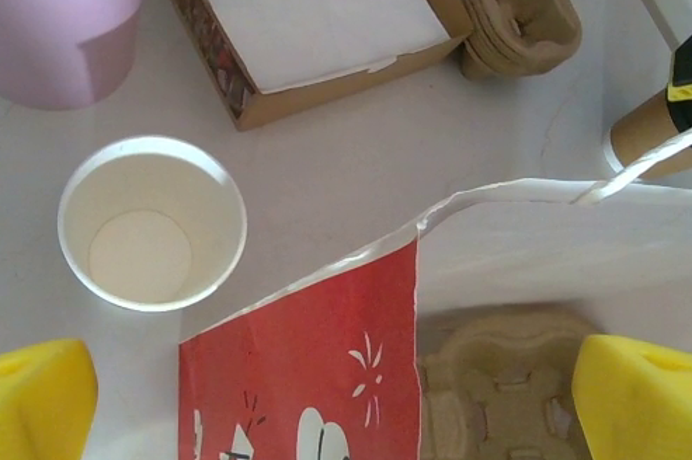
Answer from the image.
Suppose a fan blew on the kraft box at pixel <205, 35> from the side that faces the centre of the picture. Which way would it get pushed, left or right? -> left
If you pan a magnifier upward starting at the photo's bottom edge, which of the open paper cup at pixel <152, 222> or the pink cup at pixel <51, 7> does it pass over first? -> the open paper cup
